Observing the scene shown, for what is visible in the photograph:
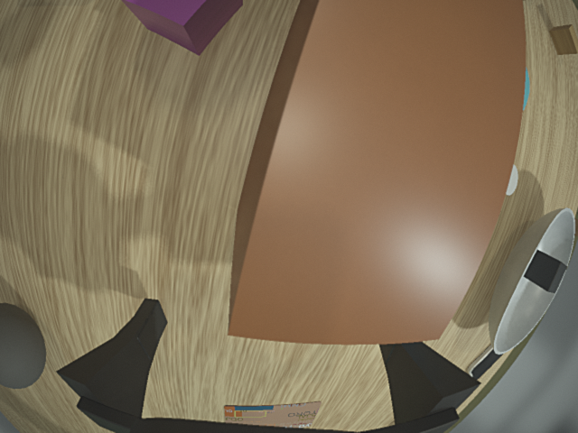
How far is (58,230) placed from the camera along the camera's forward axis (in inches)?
4.09

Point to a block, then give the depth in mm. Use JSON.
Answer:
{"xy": [377, 170], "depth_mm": 36}

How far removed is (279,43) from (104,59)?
90mm

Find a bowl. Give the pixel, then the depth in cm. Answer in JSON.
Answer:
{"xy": [527, 292], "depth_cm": 19.4}

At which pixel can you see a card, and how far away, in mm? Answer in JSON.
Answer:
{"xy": [274, 414], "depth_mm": 177}

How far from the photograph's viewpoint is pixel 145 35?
0.086 meters

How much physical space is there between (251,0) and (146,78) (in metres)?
0.064

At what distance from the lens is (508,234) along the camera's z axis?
6.53 inches

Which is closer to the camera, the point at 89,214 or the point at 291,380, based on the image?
the point at 89,214

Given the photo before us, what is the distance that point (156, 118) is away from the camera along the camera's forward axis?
101mm

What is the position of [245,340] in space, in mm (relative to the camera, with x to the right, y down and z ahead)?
(-28, 79, 145)

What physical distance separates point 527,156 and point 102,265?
1.092ft

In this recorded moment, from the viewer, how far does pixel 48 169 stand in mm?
93

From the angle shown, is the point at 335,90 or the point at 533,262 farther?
the point at 533,262

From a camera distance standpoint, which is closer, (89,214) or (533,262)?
(89,214)

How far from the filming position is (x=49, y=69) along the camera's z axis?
0.076m

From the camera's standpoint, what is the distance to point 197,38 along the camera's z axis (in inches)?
3.13

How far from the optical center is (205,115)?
10.5 centimetres

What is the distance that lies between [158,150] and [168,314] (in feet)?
0.309

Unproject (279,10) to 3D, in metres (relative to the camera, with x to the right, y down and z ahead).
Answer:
(-0.005, -0.101, 0.094)
